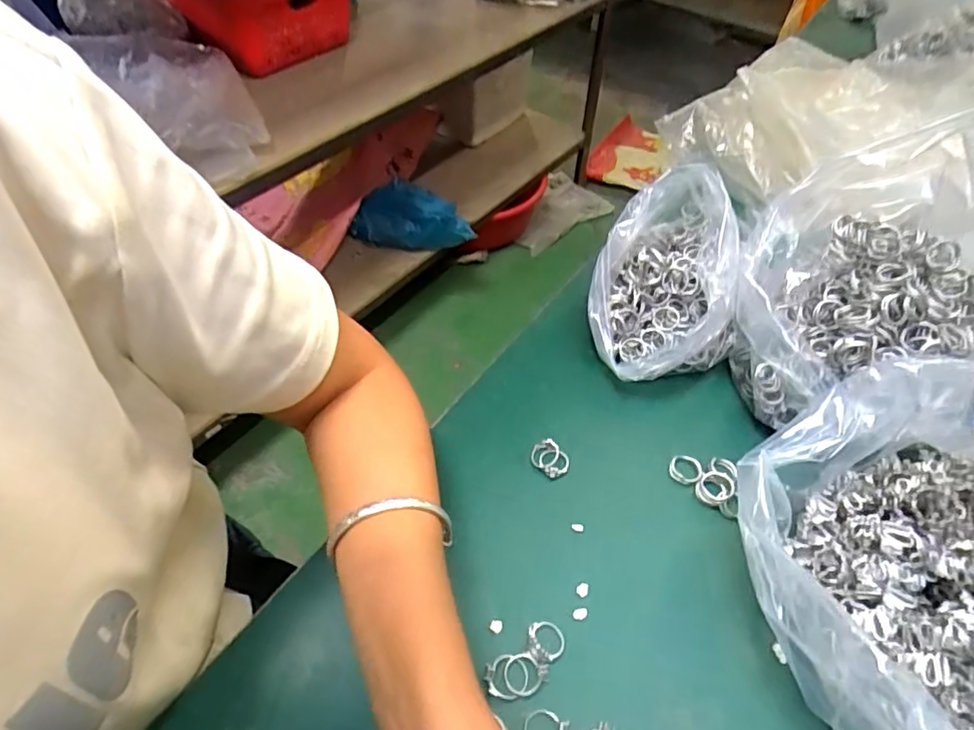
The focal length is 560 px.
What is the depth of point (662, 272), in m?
0.385
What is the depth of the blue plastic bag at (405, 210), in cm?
132.3
